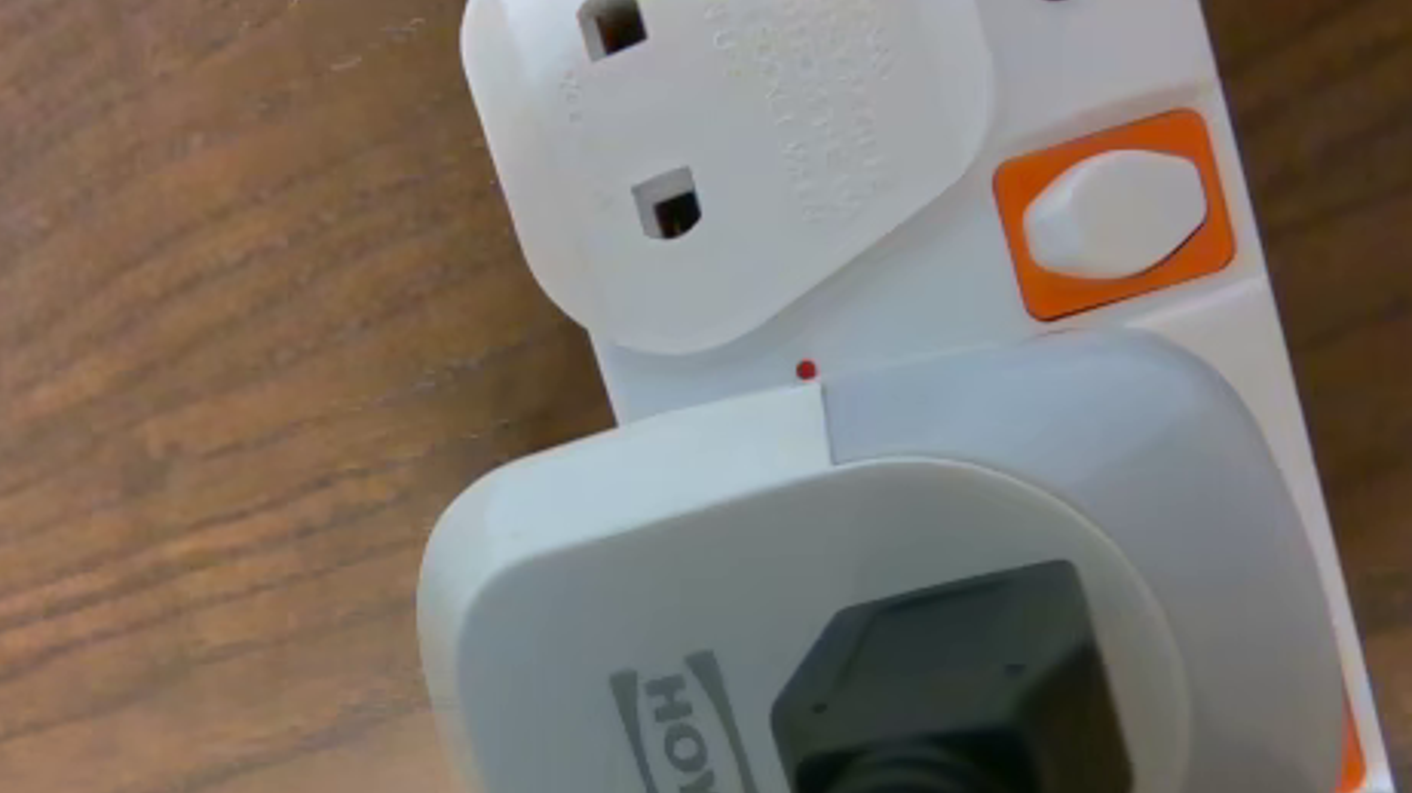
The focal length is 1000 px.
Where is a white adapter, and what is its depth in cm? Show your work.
Position in the image: (880, 206)
Endpoints: (432, 536), (1282, 336)
Size in the image = √((1282 - 432)² + (536 - 336)²) = 873 px
Actual size ≈ 8.2 cm
Distance from the camera = focal length · actual size / size in the image = 1000 · 8.2 / 873 = 9.4 cm
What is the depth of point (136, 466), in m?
0.15
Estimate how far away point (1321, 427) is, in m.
0.11
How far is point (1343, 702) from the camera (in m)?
0.07
